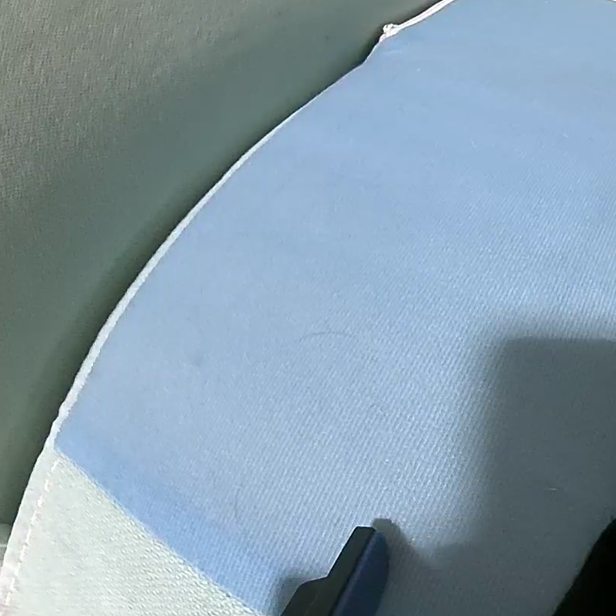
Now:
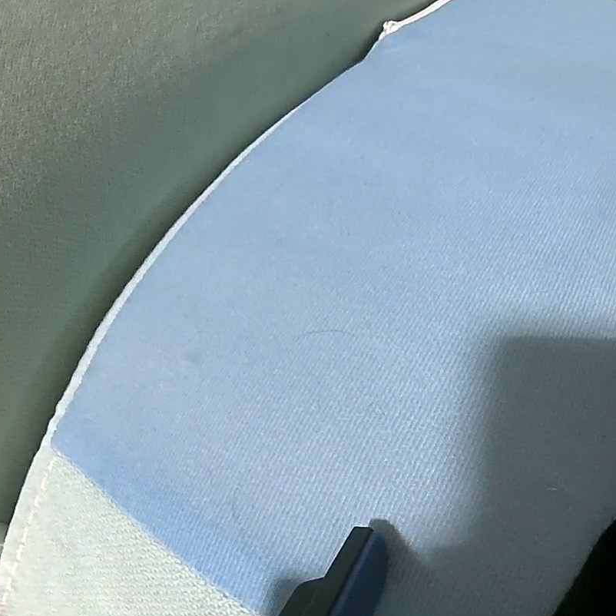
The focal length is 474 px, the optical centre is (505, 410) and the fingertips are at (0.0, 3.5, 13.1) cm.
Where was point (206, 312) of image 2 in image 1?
[208, 315]
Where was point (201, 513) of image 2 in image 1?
[203, 514]
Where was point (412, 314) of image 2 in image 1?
[413, 316]
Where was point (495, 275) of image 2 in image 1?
[495, 277]
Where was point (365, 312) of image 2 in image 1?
[366, 314]
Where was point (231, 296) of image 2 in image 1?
[233, 298]
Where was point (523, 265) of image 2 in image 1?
[522, 267]
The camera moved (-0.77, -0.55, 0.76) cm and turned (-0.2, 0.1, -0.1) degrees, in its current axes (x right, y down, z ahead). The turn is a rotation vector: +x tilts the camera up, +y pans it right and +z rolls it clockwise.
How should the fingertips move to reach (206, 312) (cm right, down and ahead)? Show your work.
Same point in image 1: (208, 315)
Lens distortion: too large to triangulate
Depth by eye ≈ 15.2 cm
Right of the camera ≈ -11.4 cm
Down from the camera ≈ -3.7 cm
Offset = (right, down, depth) - fingertips = (-11.4, -3.7, 15.2) - (0.0, 3.5, 13.1) = (-11.4, -7.2, 2.1) cm
Between the fingers? no
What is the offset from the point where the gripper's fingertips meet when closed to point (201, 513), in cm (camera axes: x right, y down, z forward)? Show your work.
Same point in image 1: (203, 514)
Lens distortion: too large to triangulate
Depth by eye ≈ 12.9 cm
Right of the camera ≈ -9.9 cm
Down from the camera ≈ 3.4 cm
Offset = (right, down, depth) - fingertips = (-9.9, 3.4, 12.9) - (0.0, 3.5, 13.1) = (-9.9, -0.1, -0.2) cm
Between the fingers? no
